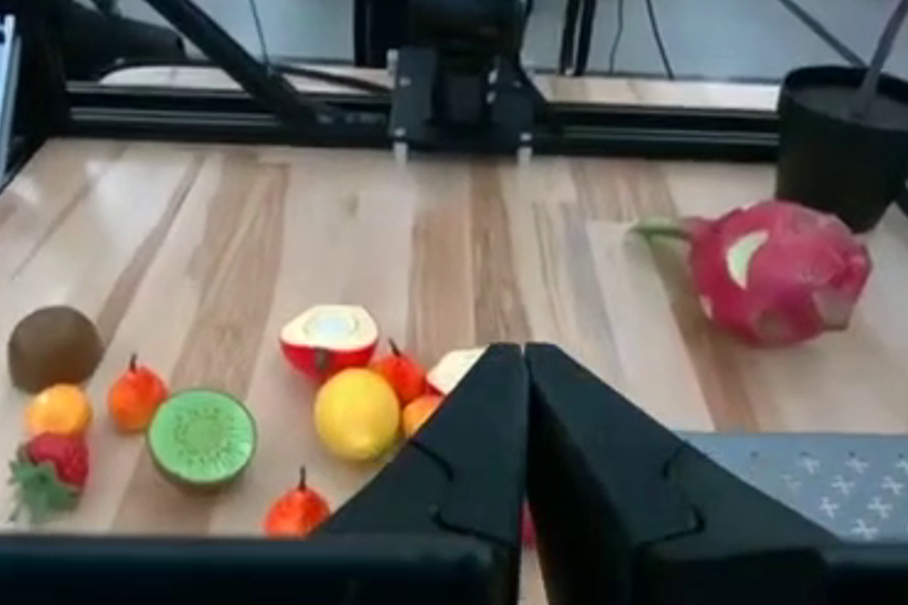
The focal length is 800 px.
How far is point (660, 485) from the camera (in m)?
0.065
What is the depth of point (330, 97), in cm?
73.4
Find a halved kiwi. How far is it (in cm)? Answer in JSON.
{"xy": [205, 424], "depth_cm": 38.8}
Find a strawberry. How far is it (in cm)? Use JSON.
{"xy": [50, 461], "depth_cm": 36.8}
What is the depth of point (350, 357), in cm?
44.0
